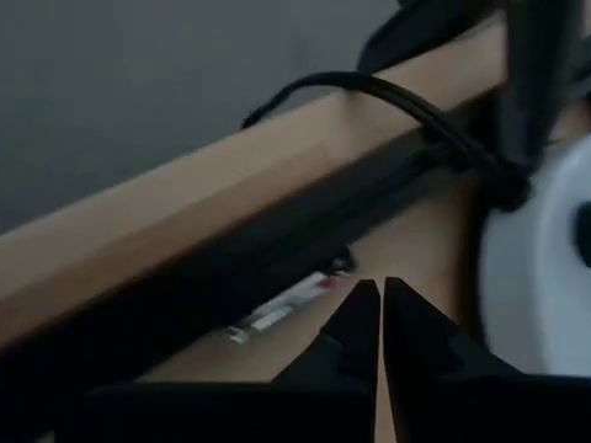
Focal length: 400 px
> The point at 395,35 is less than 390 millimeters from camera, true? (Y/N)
Y
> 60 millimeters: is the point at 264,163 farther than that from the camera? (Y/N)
Y
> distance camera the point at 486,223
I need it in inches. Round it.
Approximately 6 inches
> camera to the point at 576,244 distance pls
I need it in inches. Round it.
Approximately 5 inches
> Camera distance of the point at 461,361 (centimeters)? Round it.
Approximately 6 centimeters
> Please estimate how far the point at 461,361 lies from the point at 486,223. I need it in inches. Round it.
Approximately 4 inches
